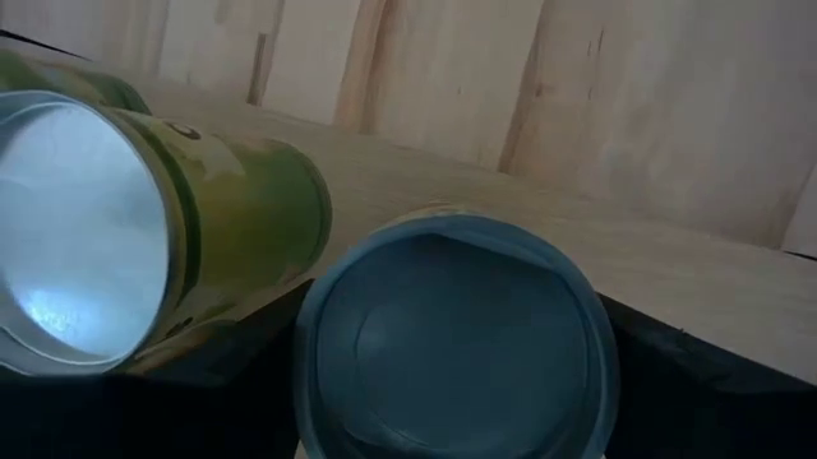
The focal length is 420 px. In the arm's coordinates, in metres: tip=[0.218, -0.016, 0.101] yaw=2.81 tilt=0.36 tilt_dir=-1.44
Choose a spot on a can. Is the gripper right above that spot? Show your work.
Can: at (453, 337)
Going straight down, the gripper lands at: (449, 305)
Error right in the image ≈ 0.002 m
Error up in the image ≈ -0.003 m
Image right, in the arm's axes = (cos(yaw), sin(yaw)) = (cos(2.81), sin(2.81)) = (-0.946, 0.326)
Image up, in the arm's axes = (-sin(yaw), cos(yaw)) = (-0.326, -0.946)
Move = error right * image right + error up * image up = 0.002 * (-0.946, 0.326) + (-0.003) * (-0.326, -0.946) = (-0.001, 0.003) m
Goal = tip + move = (0.218, -0.016) + (-0.001, 0.003) = (0.217, -0.013) m
Distance to move = sqrt((-0.001)^2 + 0.003^2) = 0.003 m
Lined up (within 0.02 m)? 0.003 < 0.02, so yes
